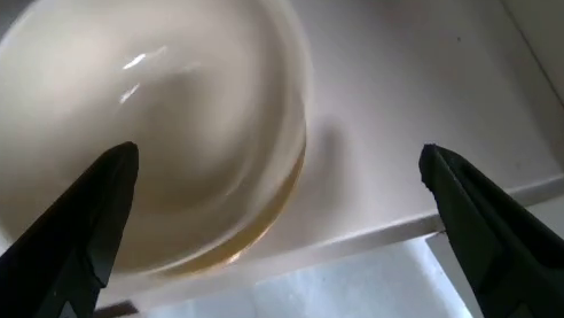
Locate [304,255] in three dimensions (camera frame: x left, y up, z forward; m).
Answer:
(-0.011, -0.051, 0.200)

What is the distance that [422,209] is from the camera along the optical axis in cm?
19.8

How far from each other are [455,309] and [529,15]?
46.4 centimetres

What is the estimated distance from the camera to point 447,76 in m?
0.214

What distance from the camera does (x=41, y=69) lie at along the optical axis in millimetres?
158

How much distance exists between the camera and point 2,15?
0.905 feet

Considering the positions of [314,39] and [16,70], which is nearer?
[16,70]

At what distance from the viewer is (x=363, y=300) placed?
559mm

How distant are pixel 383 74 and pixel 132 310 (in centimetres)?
19.7

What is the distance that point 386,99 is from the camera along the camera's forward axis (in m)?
0.217

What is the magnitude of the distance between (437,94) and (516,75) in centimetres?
4.0

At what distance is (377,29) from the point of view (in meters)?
0.229

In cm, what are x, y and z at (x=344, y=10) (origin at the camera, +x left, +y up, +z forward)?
(-3.8, 9.1, 23.6)

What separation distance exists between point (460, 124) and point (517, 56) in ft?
0.157

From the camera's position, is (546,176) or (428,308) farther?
(428,308)

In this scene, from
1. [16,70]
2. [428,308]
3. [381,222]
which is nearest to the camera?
[16,70]

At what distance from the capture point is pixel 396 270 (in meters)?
0.565
